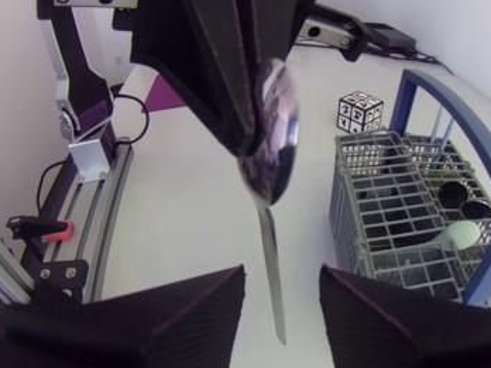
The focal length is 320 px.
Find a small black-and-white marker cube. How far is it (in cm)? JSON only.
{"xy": [359, 107], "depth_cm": 53.9}
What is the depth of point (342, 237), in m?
0.339
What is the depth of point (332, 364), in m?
0.276
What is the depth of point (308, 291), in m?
0.342
